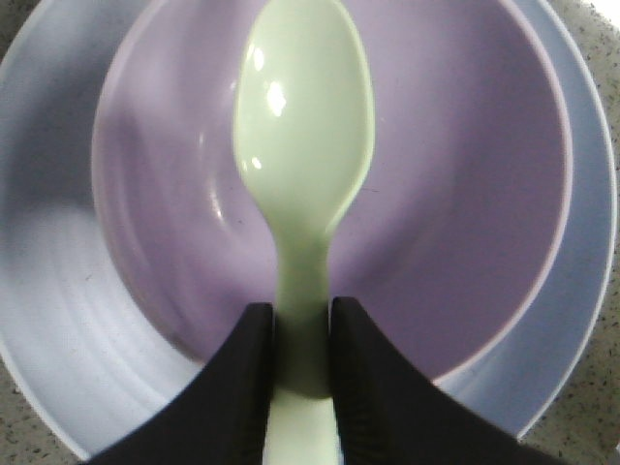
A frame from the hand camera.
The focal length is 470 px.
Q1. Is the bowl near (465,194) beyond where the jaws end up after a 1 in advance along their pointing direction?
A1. yes

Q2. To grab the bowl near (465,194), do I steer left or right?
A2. It's right for the bowl near (465,194).

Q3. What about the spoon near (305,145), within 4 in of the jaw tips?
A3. yes

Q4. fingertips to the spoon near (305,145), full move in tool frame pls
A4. Go 0.1 in right, 1.7 in up and 0.7 in forward.

